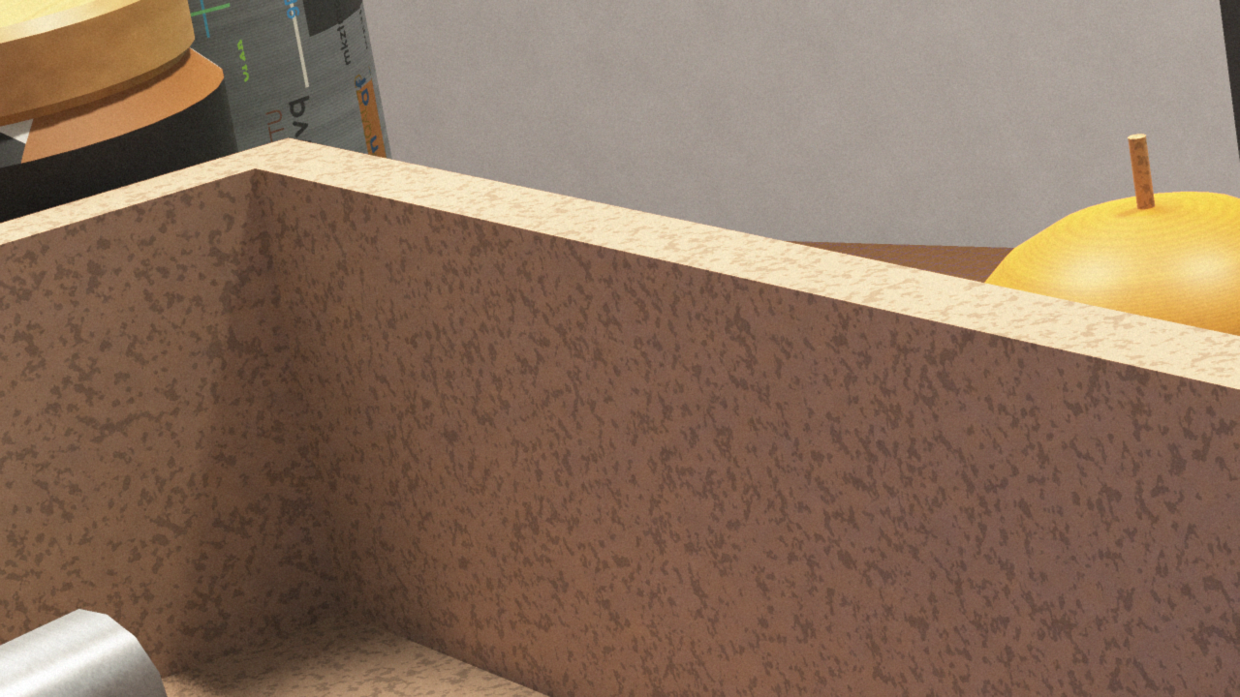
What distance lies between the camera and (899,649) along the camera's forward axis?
49.4 centimetres

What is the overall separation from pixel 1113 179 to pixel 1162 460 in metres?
3.506

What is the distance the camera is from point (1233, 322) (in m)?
0.537

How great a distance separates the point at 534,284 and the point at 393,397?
52 millimetres

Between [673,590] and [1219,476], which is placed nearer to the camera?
[1219,476]

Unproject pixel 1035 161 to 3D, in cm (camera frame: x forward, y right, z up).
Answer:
(396.4, 40.9, 18.5)

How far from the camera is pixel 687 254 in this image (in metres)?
0.515

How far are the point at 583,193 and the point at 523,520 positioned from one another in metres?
3.770

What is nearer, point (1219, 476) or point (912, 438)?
point (1219, 476)

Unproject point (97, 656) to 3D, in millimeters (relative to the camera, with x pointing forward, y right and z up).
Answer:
(552, -72, -42)

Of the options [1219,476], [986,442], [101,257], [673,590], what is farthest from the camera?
[101,257]

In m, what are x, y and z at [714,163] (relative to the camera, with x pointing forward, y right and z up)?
(4.209, 0.099, 0.194)

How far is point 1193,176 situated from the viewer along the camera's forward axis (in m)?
3.859

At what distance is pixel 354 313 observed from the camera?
0.593 metres

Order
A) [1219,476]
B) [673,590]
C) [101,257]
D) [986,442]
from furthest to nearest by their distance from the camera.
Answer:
[101,257] → [673,590] → [986,442] → [1219,476]

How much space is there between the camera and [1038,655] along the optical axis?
0.469 m

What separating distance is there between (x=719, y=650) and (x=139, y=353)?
0.116 meters

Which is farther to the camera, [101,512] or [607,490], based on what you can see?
[101,512]

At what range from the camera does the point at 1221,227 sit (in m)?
0.549

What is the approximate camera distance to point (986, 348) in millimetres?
460

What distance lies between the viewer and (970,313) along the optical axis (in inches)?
18.42

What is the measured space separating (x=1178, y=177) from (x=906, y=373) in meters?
3.435

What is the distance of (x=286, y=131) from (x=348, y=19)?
0.090 feet
